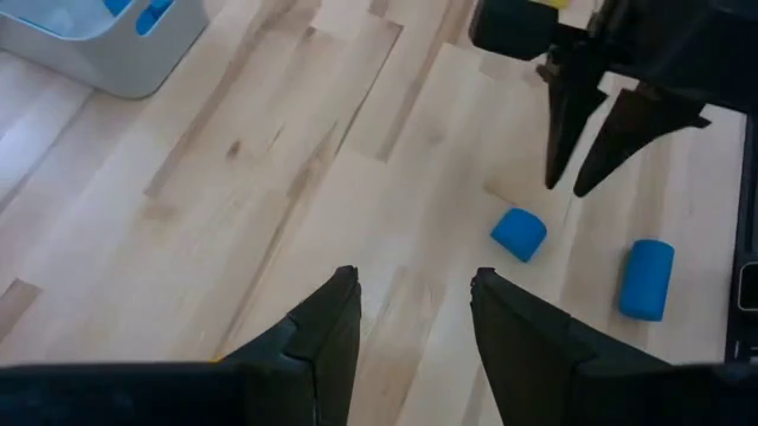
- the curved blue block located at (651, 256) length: 0.066 m.
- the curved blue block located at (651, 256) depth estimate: 0.307 m.
